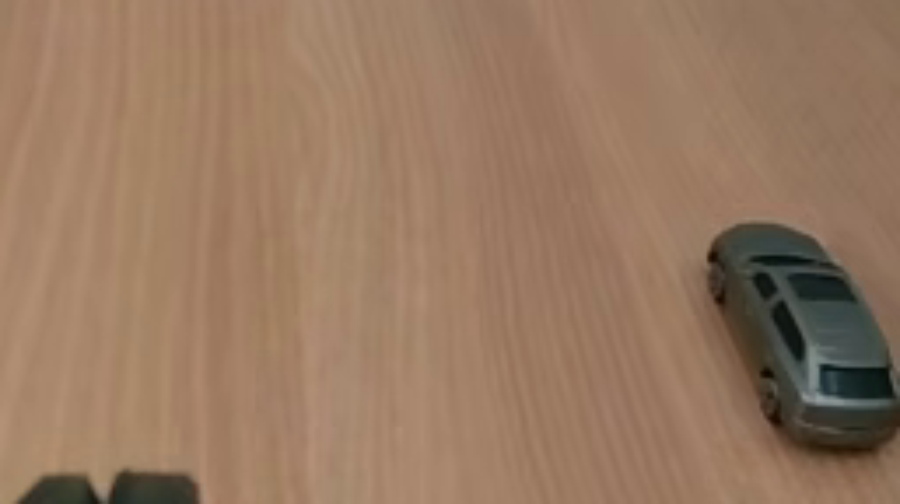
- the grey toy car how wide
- Roughly 2.7cm.
